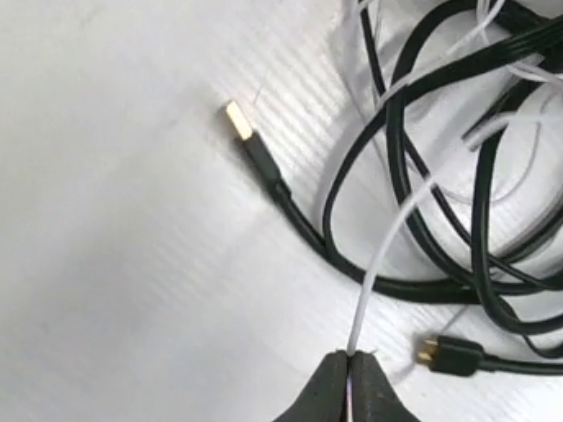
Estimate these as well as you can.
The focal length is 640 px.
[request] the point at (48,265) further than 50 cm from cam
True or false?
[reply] false
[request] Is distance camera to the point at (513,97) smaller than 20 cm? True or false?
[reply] false
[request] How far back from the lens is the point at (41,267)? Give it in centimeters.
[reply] About 23.6 cm from the camera.
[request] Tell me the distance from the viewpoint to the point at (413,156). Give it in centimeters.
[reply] The depth is 24.8 cm.
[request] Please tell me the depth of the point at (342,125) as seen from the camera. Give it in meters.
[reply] Somewhere near 0.248 m.
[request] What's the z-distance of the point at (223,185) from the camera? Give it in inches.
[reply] Looks like 9.6 in.
